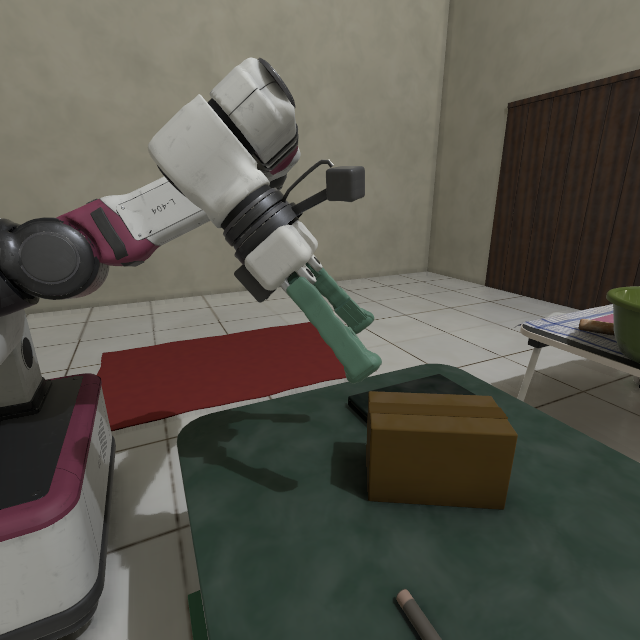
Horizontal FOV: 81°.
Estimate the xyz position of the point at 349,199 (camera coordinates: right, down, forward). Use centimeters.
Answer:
(2.2, -9.1, 28.4)

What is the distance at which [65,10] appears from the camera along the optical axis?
174.5 cm

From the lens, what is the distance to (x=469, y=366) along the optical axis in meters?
1.358

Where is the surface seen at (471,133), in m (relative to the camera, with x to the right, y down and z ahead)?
(1.013, -1.247, 2.507)

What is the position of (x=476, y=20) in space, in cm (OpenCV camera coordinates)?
(98.3, -188.2, 235.7)

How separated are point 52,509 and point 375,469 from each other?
39.0 centimetres

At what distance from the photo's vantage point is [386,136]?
260.3 cm

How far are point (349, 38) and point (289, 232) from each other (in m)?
2.636

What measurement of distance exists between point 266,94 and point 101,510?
65.6 cm

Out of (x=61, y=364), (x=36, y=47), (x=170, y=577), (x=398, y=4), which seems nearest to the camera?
(x=170, y=577)

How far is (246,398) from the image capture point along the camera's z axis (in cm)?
114.2

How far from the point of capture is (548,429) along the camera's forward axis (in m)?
0.483

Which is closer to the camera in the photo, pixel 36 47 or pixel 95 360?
pixel 95 360

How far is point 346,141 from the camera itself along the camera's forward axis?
2.492 metres

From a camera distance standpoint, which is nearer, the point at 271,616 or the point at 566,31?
the point at 271,616

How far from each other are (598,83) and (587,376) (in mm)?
1473

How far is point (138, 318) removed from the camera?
192.8 cm

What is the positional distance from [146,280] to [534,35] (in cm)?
256.5

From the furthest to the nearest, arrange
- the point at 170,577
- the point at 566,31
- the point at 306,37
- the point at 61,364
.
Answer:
the point at 306,37
the point at 566,31
the point at 61,364
the point at 170,577

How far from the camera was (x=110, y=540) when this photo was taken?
67.7 centimetres

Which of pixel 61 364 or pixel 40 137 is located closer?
pixel 61 364

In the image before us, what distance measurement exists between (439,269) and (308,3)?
1920 millimetres

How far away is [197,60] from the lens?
2.017 metres
